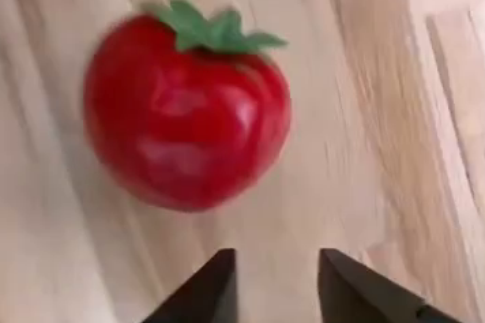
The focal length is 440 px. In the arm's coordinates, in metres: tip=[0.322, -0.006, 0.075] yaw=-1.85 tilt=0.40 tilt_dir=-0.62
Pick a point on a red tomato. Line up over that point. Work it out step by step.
Red tomato: pixel (188, 109)
Going straight down, the gripper lands at: (240, 236)
Offset right in the image ≈ -0.024 m
Offset up in the image ≈ 0.044 m
Image right, in the arm's axes = (cos(yaw), sin(yaw)) = (cos(-1.85), sin(-1.85)) = (-0.276, -0.961)
Image up, in the arm's axes = (-sin(yaw), cos(yaw)) = (0.961, -0.276)
Move = offset right × image right + offset up × image up = -0.024 × (-0.276, -0.961) + 0.044 × (0.961, -0.276) = (0.049, 0.011) m
New position = tip + move = (0.322, -0.006) + (0.049, 0.011) = (0.371, 0.005) m
Length of the move = √(0.049² + 0.011²) = 0.050 m
Lined up before moving (within 0.02 m)? 0.050 ≥ 0.02, so no
